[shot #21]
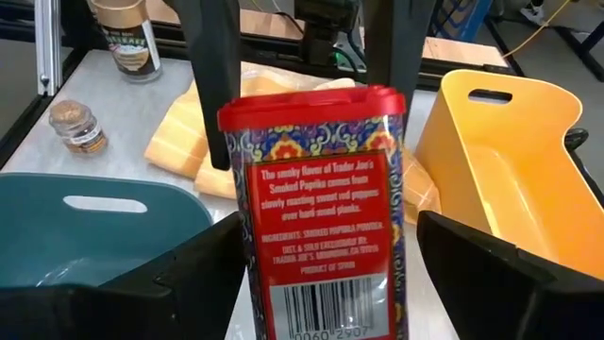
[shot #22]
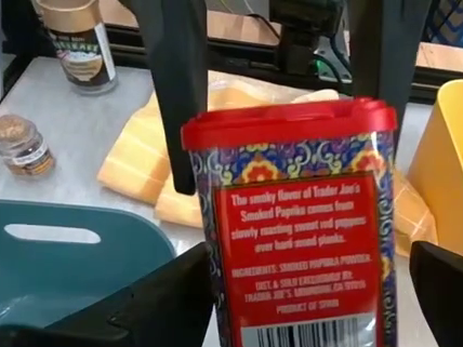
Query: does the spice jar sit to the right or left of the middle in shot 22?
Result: Left
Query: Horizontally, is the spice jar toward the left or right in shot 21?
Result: Left
